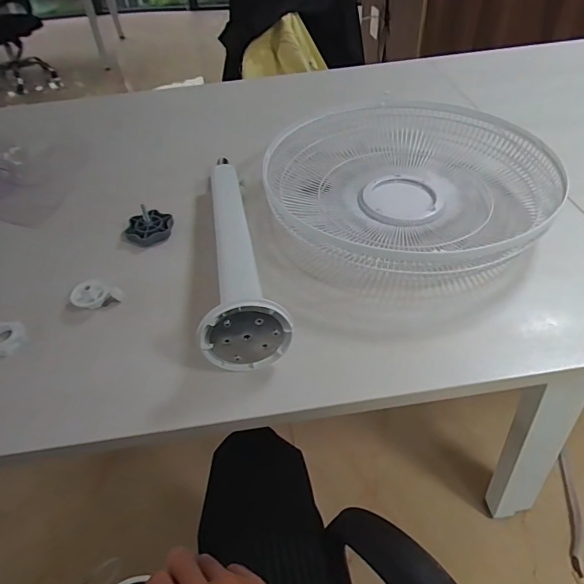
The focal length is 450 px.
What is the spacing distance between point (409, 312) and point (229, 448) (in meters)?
0.352

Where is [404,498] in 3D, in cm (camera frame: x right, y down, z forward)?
(30.3, 56.0, 121.1)

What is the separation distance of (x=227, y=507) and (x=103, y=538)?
75.8 centimetres

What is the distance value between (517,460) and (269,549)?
22.54 inches

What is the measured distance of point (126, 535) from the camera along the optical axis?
1236mm

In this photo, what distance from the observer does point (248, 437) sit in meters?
0.709

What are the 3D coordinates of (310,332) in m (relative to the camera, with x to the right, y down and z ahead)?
(0.022, 0.049, 0.543)

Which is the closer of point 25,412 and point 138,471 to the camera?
point 25,412

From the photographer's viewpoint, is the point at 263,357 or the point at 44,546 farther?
the point at 44,546

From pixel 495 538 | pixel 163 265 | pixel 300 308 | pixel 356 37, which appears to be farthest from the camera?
pixel 356 37

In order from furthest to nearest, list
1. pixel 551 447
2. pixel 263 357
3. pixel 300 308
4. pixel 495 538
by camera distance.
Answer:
pixel 495 538 → pixel 551 447 → pixel 300 308 → pixel 263 357

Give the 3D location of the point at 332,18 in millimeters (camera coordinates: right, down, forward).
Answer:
(137, -932, 1524)

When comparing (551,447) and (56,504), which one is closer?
(551,447)

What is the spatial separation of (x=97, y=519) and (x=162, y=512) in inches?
6.62

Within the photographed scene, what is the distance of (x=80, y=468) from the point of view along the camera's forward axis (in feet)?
3.673

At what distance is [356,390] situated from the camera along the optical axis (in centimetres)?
55.2

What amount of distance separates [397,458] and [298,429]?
29.1 cm

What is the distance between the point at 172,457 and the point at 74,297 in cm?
72.6

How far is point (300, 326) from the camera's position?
550mm

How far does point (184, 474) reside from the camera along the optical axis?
4.026ft

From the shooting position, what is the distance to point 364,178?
0.791m

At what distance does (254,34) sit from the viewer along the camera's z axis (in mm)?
1518

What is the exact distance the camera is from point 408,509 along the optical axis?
1.195 m
